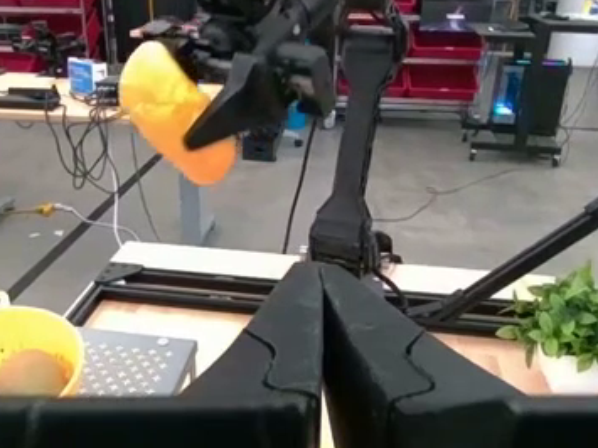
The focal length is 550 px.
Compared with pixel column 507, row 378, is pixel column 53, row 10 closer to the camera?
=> Nope.
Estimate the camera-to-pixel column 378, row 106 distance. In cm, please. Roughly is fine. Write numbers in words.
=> Seventy-four centimetres.
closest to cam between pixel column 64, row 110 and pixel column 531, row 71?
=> Pixel column 64, row 110.
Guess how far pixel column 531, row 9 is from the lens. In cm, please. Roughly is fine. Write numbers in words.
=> Four hundred three centimetres.
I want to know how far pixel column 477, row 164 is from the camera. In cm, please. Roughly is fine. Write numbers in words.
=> Three hundred ninety-two centimetres.
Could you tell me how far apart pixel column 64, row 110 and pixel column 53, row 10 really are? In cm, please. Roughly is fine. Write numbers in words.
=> Three hundred two centimetres.
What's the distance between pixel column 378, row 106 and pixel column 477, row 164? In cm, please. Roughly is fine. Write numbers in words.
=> Three hundred forty centimetres.
